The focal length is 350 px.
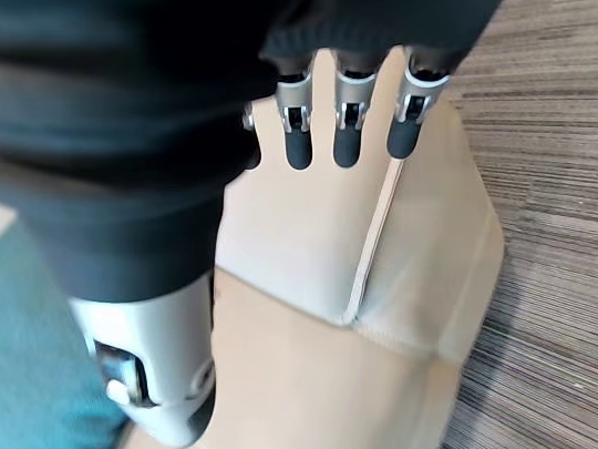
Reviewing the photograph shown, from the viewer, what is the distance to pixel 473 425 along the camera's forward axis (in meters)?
0.537

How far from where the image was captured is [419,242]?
1.173 ft

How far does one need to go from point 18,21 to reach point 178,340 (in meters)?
0.057

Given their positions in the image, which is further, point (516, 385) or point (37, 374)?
point (516, 385)

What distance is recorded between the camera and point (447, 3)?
0.069 m

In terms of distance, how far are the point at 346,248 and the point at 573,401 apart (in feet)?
1.429

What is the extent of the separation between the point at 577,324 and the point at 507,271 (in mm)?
116

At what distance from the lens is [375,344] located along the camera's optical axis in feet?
1.121

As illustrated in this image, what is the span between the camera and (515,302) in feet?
1.877

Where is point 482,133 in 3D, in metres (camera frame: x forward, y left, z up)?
(0.716, -0.360, 0.179)

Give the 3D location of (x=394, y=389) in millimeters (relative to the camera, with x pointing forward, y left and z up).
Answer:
(367, -100, -172)

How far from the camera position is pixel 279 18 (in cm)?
6.1

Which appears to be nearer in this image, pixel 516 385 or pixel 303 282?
pixel 303 282

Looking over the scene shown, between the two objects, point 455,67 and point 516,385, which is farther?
point 516,385

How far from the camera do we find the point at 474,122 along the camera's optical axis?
0.736m

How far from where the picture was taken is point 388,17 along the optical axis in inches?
2.76

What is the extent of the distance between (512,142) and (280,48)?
72.7 cm

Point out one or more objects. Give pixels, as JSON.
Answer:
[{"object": "armrest", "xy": [385, 273]}]
